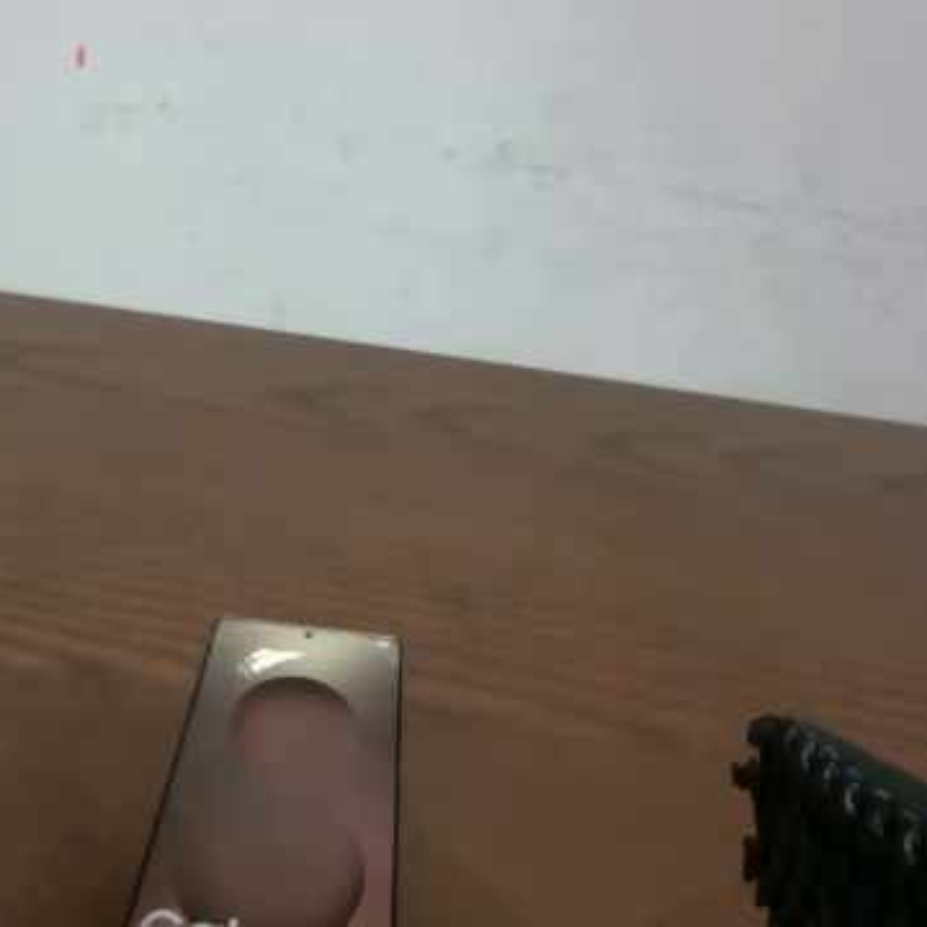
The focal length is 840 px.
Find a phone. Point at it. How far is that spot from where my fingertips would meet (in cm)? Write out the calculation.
Where the fingertips would meet: at (345, 761), depth ≈ 9.5 cm
Phone: at (276, 825), depth ≈ 26.2 cm
Ahead = object depth − fingertip depth = 26.2 − 9.5 = 16.7 cm
Right of the fingertips ≈ -2.3 cm
Down from the fingertips ≈ 8.0 cm
Distance = √(ahead² + right² + down²) = √(16.7² + (-2.3)² + 8.0²) = 18.7 cm
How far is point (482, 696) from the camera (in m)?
0.336
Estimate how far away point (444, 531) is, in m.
0.429
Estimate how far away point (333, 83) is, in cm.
53.2
